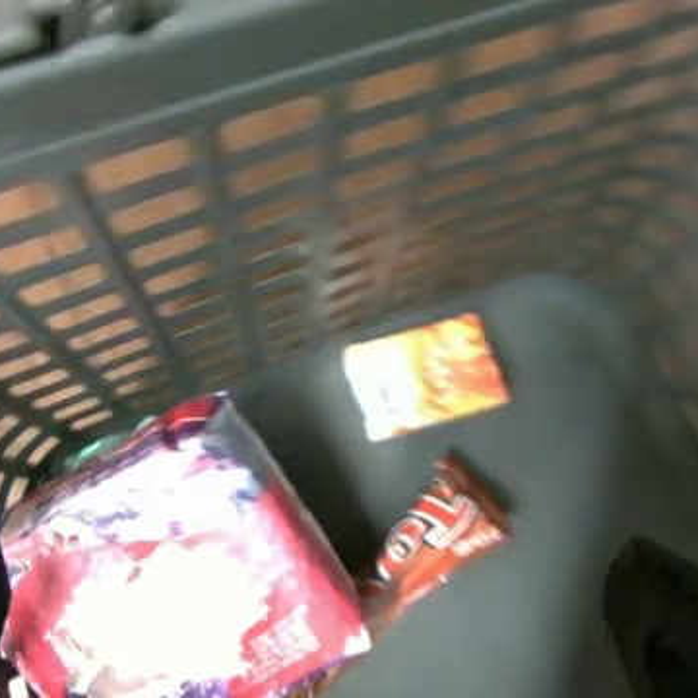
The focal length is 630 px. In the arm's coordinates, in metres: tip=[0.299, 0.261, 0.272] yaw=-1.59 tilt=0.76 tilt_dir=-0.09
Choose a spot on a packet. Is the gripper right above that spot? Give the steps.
Packet: at (450, 526)
Where the gripper would land: (273, 554)
Gap right in the image ≈ 0.089 m
Gap up in the image ≈ 0.013 m
Image right, in the arm's axes = (cos(yaw), sin(yaw)) = (cos(-1.59), sin(-1.59)) = (-0.019, -1.000)
Image up, in the arm's axes = (-sin(yaw), cos(yaw)) = (1.000, -0.019)
Move = gap right × image right + gap up × image up = 0.089 × (-0.019, -1.000) + 0.013 × (1.000, -0.019) = (0.011, -0.089) m
Goal = tip + move = (0.299, 0.261) + (0.011, -0.089) = (0.310, 0.172) m
Length of the move = √(0.011² + (-0.089)²) = 0.090 m
Lined up (within 0.02 m)? 0.090 ≥ 0.02, so no
